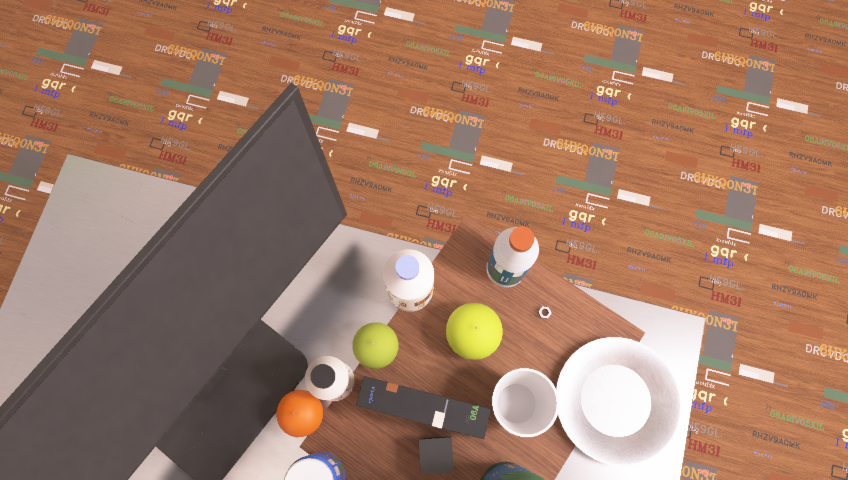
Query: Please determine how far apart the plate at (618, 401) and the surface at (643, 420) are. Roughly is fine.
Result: Roughly 4 cm
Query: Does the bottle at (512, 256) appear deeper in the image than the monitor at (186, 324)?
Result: Yes
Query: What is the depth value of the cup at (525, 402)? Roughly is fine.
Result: Roughly 92 cm
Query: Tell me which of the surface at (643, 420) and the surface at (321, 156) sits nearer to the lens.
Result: The surface at (321, 156)
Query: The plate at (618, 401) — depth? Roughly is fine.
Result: Roughly 92 cm
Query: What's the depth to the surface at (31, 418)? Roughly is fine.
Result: Roughly 53 cm
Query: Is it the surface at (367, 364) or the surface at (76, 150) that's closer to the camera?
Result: The surface at (367, 364)
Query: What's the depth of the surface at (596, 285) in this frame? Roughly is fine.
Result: Roughly 164 cm
